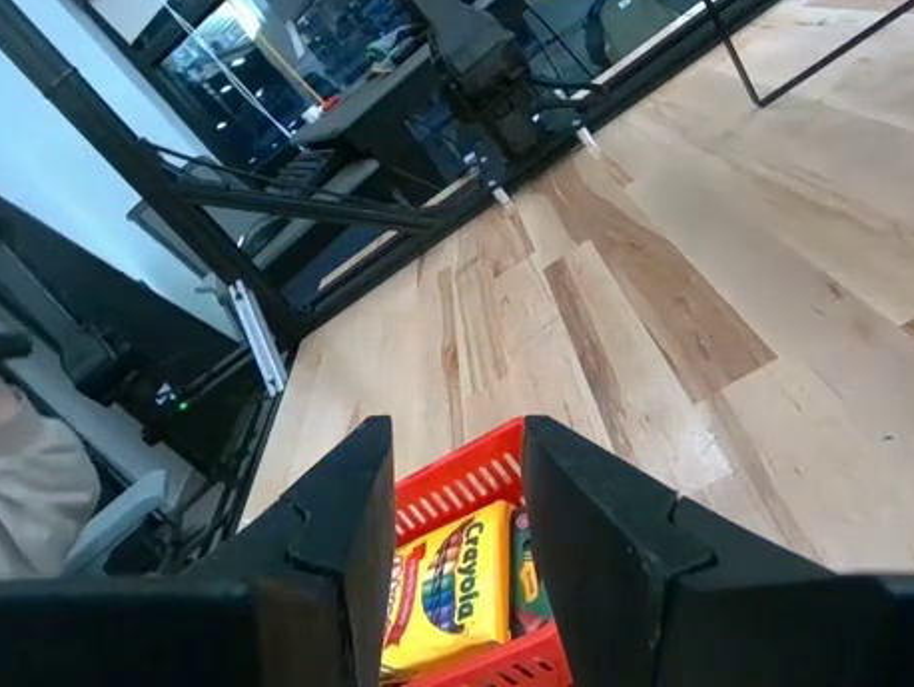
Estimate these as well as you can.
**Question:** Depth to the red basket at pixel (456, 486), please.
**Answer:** around 31.2 cm

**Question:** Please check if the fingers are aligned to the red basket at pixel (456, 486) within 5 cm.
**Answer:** nope

